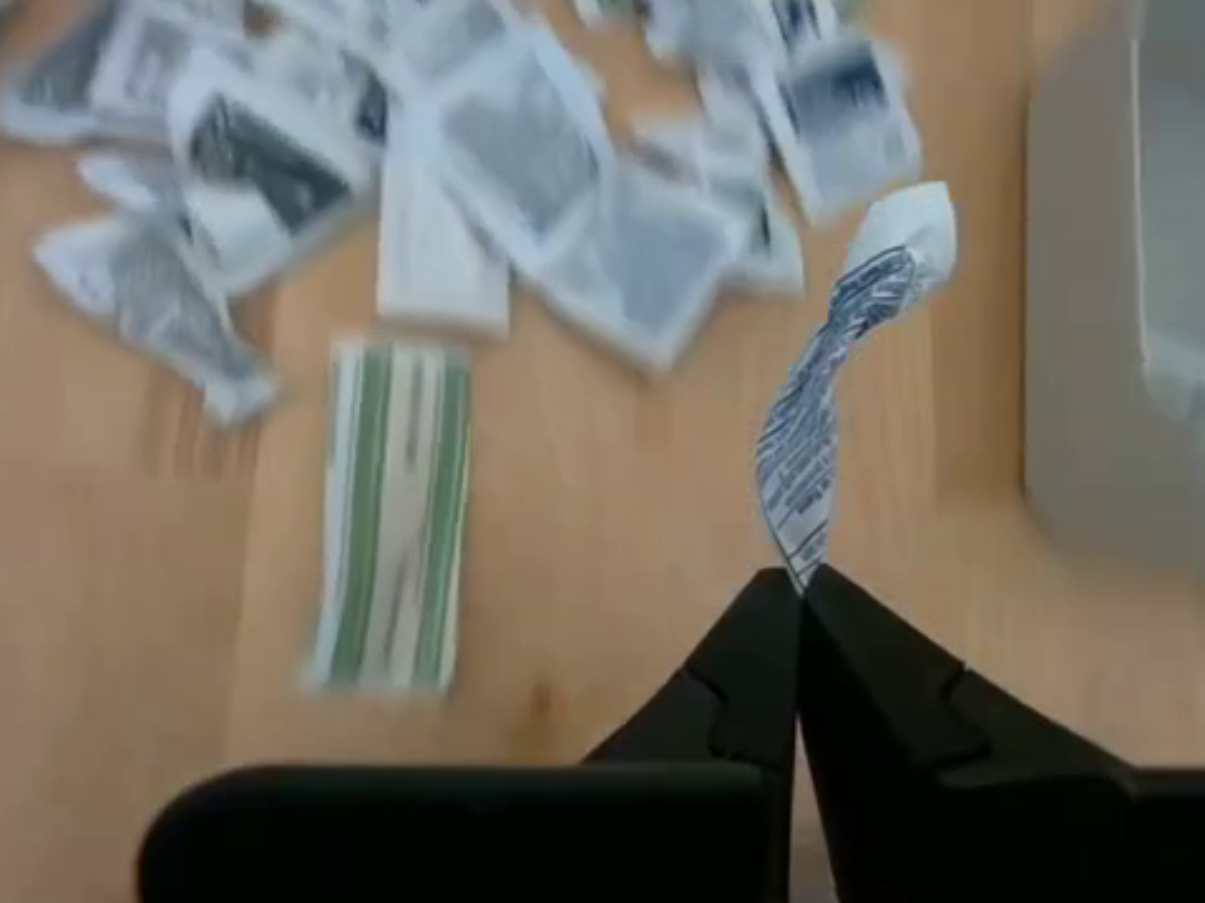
Question: In standard image coordinates, is the x value of the white printed packet located at (798, 466) greater than half the image width? Return JSON.
Answer: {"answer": "yes"}

Question: A scan reads the image's pixels row by row starting from the bottom. Which does it reach first, the white printed packet located at (798, 466) or the small white packet located at (632, 285)? Return JSON.
Answer: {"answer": "the white printed packet"}

Question: Sorting by position in the frame with the highest in the image listed first, which of the small white packet located at (632, 285) or the white printed packet located at (798, 466) comes first? Return JSON.
Answer: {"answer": "the small white packet"}

Question: With only the camera's flash lighting them and equally reflective surfaces, which should I tell someone will look dimmer, the small white packet located at (632, 285) or the white printed packet located at (798, 466)? Return JSON.
Answer: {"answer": "the small white packet"}

